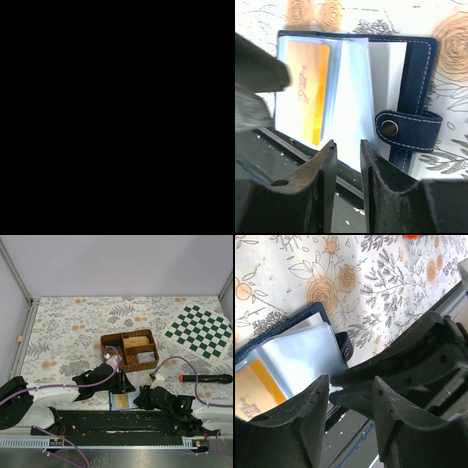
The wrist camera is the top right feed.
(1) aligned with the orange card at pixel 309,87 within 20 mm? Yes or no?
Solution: no
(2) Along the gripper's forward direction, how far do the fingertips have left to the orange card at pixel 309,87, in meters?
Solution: 0.055 m
